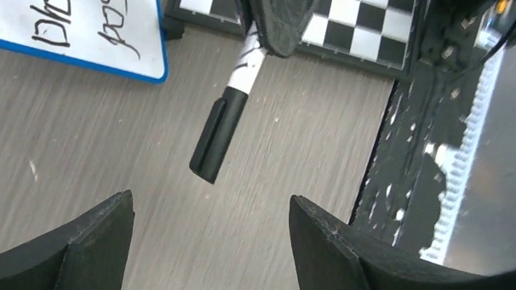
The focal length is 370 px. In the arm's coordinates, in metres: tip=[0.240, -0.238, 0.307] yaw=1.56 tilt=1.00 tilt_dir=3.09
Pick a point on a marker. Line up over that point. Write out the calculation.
Marker: at (222, 121)
Going straight down, the gripper lands at: (197, 203)
Offset right in the image ~ 0.005 m
Offset up in the image ~ 0.032 m
Image right, in the arm's axes = (cos(yaw), sin(yaw)) = (cos(1.56), sin(1.56)) = (0.011, 1.000)
Image up, in the arm's axes = (-sin(yaw), cos(yaw)) = (-1.000, 0.011)
Move = offset right * image right + offset up * image up = 0.005 * (0.011, 1.000) + 0.032 * (-1.000, 0.011) = (-0.032, 0.005) m
New position = tip + move = (0.240, -0.238) + (-0.032, 0.005) = (0.208, -0.233) m
Distance to move = sqrt((-0.032)**2 + 0.005**2) = 0.032 m
Lined up before the move (within 0.02 m)? 0.032 >= 0.02, so no
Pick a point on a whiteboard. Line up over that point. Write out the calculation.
Whiteboard: at (64, 6)
Going straight down, the gripper lands at: (197, 203)
Offset right in the image ~ -0.120 m
Offset up in the image ~ 0.170 m
Image right, in the arm's axes = (cos(yaw), sin(yaw)) = (cos(1.56), sin(1.56)) = (0.011, 1.000)
Image up, in the arm's axes = (-sin(yaw), cos(yaw)) = (-1.000, 0.011)
Move = offset right * image right + offset up * image up = -0.120 * (0.011, 1.000) + 0.170 * (-1.000, 0.011) = (-0.171, -0.118) m
New position = tip + move = (0.240, -0.238) + (-0.171, -0.118) = (0.069, -0.356) m
Distance to move = sqrt((-0.171)**2 + (-0.118)**2) = 0.208 m
Lined up before the move (within 0.02 m)? 0.208 >= 0.02, so no
